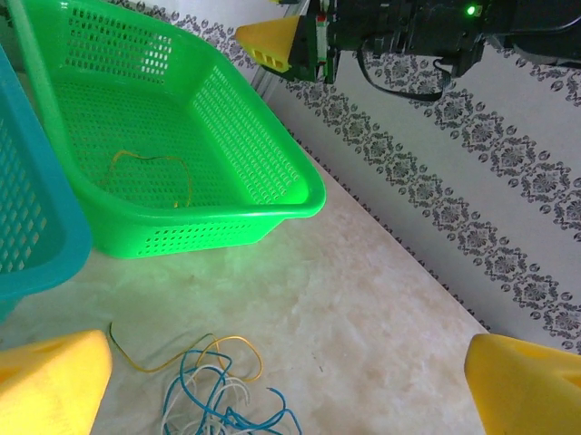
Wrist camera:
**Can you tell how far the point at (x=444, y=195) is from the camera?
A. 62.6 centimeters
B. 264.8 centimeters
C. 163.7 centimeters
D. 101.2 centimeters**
A

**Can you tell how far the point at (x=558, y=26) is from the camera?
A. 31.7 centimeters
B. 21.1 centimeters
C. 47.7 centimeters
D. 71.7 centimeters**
B

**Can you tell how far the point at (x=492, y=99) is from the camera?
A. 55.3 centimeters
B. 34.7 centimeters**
A

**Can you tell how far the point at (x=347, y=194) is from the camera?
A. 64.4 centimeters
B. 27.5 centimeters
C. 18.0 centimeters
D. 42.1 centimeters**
A

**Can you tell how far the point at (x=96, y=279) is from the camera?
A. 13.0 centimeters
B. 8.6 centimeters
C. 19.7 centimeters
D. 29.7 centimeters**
D

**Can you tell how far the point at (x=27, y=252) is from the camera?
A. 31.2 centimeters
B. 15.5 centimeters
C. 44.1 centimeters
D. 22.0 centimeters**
D

